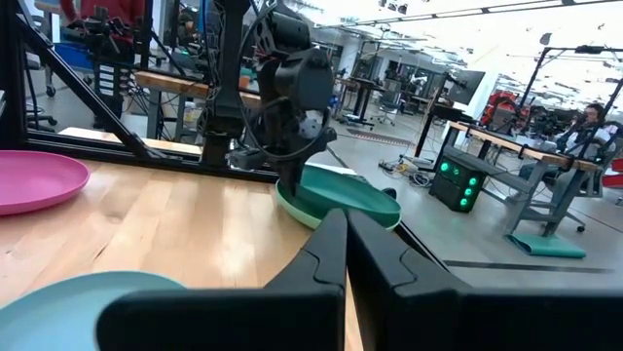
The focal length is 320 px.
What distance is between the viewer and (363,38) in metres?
5.624

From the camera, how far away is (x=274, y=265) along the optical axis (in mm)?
442

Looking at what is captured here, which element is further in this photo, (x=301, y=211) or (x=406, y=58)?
(x=406, y=58)

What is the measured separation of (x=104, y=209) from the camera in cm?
46.9

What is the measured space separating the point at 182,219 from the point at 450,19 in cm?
592.4

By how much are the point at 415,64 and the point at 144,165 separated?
5.691m

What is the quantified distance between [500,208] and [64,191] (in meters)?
4.465

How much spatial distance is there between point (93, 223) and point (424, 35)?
6.014 m

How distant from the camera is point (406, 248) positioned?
0.075 meters

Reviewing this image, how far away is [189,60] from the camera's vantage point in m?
2.256

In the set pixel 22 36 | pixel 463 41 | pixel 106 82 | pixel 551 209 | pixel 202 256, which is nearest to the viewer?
pixel 202 256

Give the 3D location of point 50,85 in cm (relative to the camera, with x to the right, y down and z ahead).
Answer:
(-286.0, -97.2, 343.0)

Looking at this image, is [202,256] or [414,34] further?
[414,34]

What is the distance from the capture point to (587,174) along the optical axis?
2.958m

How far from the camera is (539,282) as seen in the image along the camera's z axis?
2.438 m

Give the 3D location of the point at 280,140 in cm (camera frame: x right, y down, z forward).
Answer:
(-4.4, -4.9, 47.3)

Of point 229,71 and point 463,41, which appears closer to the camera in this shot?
point 229,71

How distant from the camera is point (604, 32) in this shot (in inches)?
159.66

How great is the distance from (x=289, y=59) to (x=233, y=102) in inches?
9.48

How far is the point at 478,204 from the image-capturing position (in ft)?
12.714

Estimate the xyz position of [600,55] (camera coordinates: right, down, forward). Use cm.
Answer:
(321.8, -131.6, 347.2)

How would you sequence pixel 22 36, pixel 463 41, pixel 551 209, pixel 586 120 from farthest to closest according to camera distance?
pixel 463 41 > pixel 551 209 > pixel 586 120 > pixel 22 36

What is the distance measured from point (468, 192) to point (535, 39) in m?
2.876
